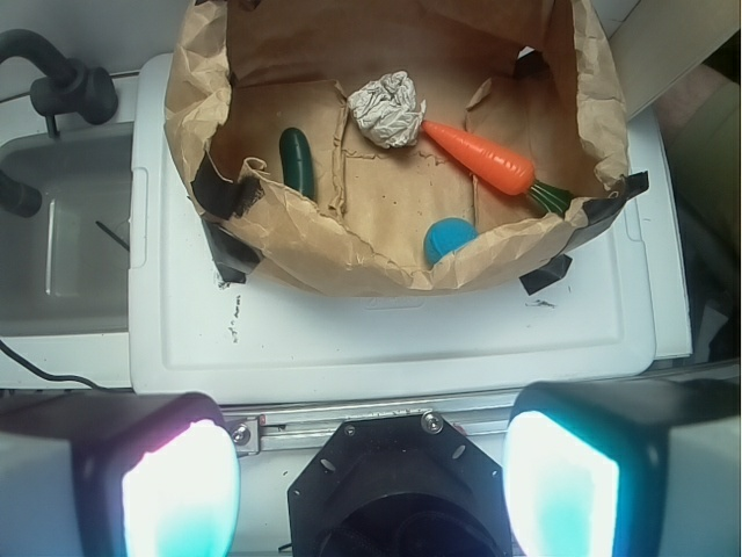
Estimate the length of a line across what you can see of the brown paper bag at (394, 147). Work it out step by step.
True size ≈ 22.5 cm
Endpoints: (171, 147), (626, 147)
Apparent size = 626 - 171 = 455 px
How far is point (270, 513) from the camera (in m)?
0.280
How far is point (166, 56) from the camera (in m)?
0.323
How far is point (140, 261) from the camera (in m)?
0.307
